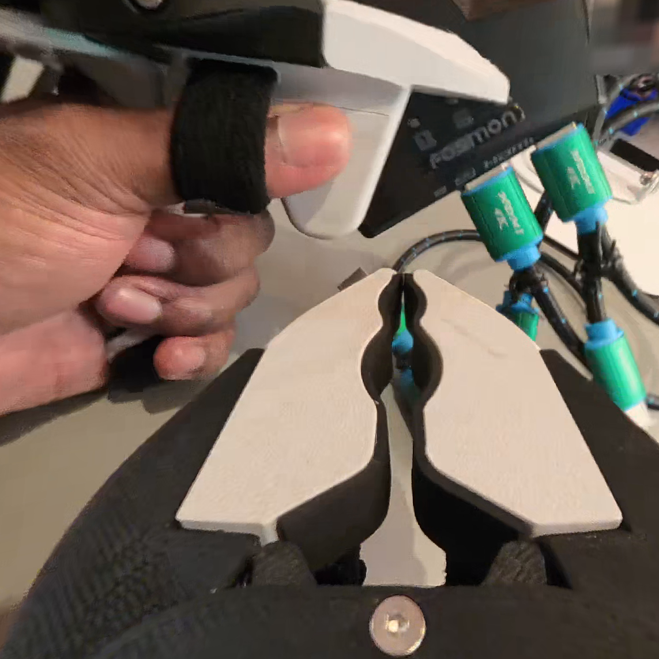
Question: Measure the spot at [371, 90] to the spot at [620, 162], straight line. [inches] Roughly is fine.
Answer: About 15 inches apart.

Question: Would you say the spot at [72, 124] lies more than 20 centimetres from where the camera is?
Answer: No.

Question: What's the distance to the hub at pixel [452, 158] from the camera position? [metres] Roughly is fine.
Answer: 0.14 metres.

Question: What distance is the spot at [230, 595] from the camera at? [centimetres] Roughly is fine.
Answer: The depth is 6 centimetres.

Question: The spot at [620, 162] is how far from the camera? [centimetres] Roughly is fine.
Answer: Somewhere near 38 centimetres.

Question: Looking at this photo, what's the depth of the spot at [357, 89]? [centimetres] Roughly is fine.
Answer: Approximately 12 centimetres.

